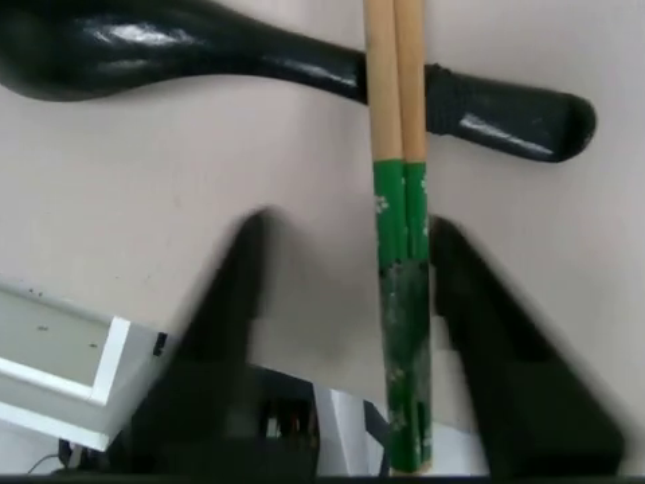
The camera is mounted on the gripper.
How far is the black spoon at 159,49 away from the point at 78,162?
4.8 cm.

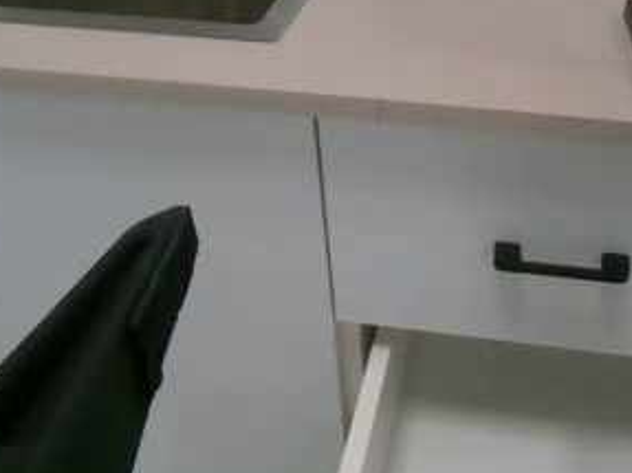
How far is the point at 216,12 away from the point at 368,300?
52.5 cm.

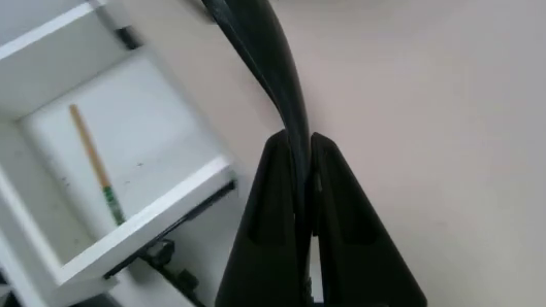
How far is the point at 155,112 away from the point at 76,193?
18.7 cm.

